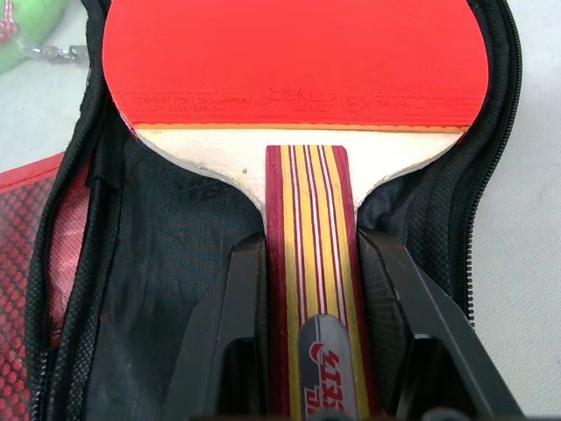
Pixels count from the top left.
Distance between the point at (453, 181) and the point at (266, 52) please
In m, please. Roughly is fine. 0.08
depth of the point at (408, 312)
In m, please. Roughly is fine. 0.06
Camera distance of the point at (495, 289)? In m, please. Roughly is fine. 0.11
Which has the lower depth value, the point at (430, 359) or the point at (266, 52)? point at (430, 359)
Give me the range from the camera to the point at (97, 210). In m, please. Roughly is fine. 0.13
